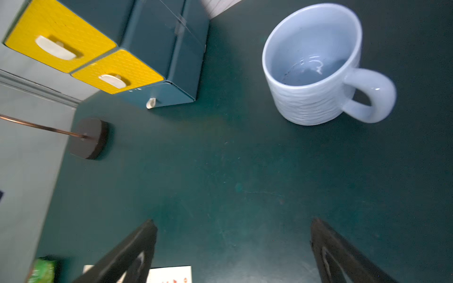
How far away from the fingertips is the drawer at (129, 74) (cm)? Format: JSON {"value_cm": 29.0}
